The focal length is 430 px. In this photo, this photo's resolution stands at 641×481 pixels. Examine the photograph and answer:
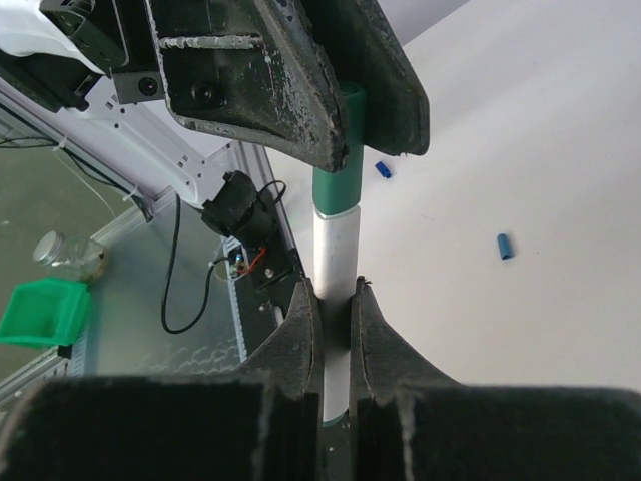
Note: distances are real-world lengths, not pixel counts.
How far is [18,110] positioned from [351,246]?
2.829ft

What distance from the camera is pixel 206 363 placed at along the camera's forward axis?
650 millimetres

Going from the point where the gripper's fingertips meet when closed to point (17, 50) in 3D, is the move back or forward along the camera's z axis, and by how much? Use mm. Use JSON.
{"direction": "forward", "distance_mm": 235}

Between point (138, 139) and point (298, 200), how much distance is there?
289 mm

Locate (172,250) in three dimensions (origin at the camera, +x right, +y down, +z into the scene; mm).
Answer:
(-279, 18, 835)

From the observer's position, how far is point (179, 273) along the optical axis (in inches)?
31.37

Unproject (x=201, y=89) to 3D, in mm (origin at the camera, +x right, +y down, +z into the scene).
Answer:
(-35, -45, 130)

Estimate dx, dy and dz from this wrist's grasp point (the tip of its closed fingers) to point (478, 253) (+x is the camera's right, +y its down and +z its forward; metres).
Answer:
(0.185, -0.002, 0.366)

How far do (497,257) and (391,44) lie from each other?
18.07 inches

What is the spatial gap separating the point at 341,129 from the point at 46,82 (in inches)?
17.92

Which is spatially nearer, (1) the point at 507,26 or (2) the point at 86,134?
(1) the point at 507,26

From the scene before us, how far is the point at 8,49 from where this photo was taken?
38.8 centimetres

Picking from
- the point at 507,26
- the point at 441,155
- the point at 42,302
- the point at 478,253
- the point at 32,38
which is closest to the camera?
the point at 32,38

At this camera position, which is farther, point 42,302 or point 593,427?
point 42,302

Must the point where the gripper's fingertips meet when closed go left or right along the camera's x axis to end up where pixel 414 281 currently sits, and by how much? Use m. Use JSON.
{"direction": "right", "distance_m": 0.112}

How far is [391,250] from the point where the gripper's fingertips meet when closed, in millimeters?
444

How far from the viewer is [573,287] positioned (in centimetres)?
43.8

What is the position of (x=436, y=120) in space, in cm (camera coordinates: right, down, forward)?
(18.1, -18.7, 66.4)

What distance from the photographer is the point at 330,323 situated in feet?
0.34

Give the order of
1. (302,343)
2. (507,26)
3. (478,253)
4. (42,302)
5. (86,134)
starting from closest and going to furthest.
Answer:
(302,343)
(478,253)
(507,26)
(86,134)
(42,302)

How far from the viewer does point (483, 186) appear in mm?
558

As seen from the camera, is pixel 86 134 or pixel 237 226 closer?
pixel 237 226

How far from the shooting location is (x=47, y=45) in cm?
34.7

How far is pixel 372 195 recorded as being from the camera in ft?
2.15

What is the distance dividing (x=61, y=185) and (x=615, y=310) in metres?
0.98

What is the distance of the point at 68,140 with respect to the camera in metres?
0.83

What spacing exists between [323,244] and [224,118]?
4.8cm
